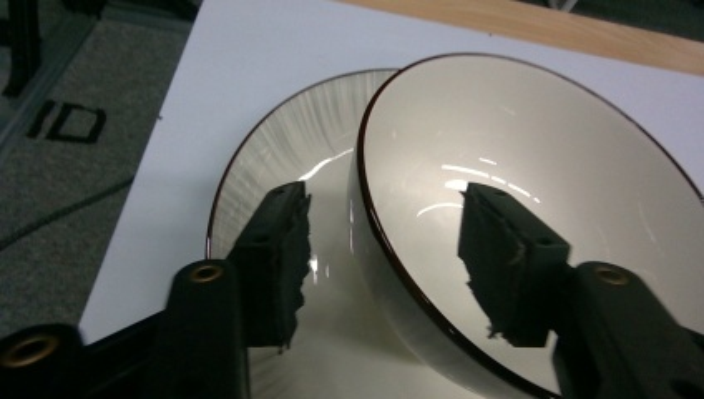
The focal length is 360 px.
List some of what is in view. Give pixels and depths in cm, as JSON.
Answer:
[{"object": "saucer", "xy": [284, 167], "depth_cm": 15.4}, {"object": "bowl", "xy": [600, 190], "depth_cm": 13.6}]

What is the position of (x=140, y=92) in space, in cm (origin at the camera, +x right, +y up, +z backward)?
(-55.4, 28.1, -93.6)

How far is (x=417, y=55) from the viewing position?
236mm

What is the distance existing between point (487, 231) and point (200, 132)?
14.4cm

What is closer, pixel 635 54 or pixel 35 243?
pixel 635 54

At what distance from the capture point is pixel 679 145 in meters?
0.246

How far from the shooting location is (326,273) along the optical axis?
0.143 metres

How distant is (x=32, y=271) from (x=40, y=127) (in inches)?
14.11

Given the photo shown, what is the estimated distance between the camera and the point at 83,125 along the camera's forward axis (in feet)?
2.805

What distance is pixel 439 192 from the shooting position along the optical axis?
0.536 feet

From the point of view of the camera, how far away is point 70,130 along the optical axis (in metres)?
0.842

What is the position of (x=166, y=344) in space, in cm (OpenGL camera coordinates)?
(-2.7, -2.1, -5.3)

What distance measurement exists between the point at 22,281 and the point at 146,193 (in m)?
0.756

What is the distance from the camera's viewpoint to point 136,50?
3.289 feet

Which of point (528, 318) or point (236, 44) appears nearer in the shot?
point (528, 318)

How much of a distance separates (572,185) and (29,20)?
3.887 feet

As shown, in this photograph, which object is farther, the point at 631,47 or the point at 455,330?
the point at 631,47

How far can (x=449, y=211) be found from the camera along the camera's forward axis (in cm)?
16.9
